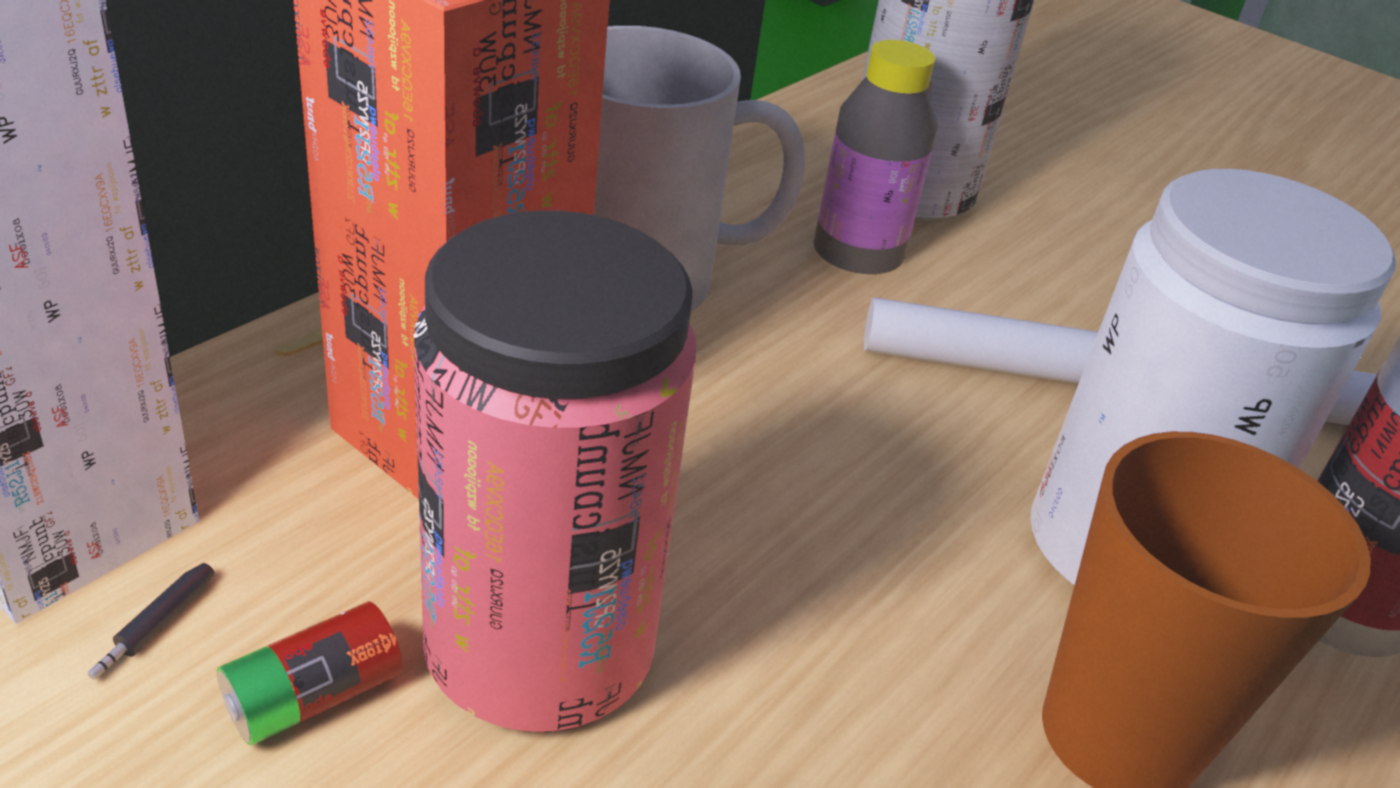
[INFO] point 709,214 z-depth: 0.571 m
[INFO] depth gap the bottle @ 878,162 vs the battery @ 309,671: 0.217 m
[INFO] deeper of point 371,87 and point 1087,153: point 1087,153
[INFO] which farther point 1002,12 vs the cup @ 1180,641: point 1002,12
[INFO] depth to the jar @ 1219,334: 0.399 m
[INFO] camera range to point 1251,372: 0.401 m
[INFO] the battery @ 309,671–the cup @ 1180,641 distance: 0.255 m
